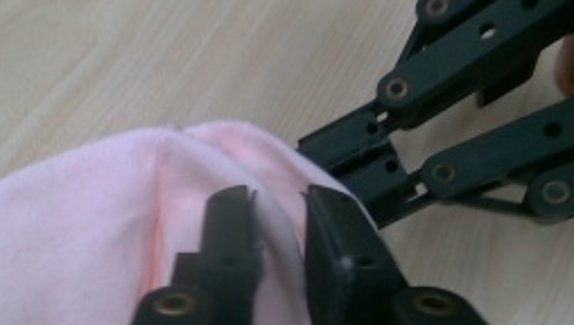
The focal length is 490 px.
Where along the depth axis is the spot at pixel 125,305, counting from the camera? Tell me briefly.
Close to 10.3 cm.
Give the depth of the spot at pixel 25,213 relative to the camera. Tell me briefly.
10.3 cm from the camera.
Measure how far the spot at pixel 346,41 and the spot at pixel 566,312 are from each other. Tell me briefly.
Estimated: 12.4 cm.
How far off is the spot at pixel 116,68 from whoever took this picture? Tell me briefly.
Roughly 16.5 cm from the viewpoint.
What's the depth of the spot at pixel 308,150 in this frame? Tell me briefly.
It's 11.3 cm away.
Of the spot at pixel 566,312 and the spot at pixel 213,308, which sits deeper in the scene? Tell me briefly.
The farther one is the spot at pixel 566,312.
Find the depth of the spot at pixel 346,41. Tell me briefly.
That's 19.9 cm.
